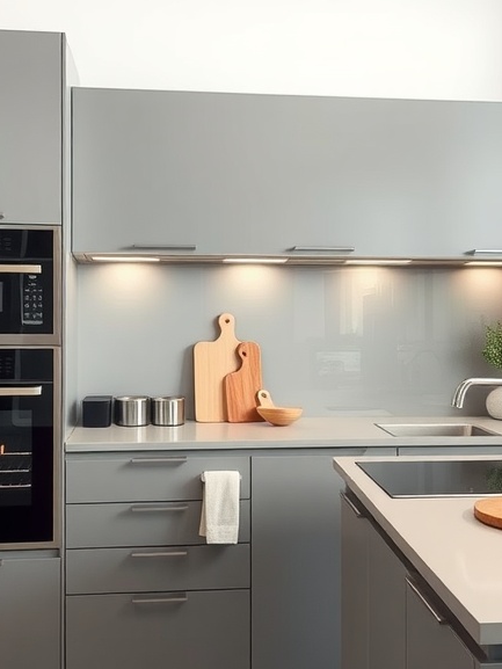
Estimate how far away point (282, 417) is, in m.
2.971
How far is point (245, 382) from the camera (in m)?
3.170
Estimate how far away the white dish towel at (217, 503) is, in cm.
261.9
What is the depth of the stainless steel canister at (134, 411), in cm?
298.0
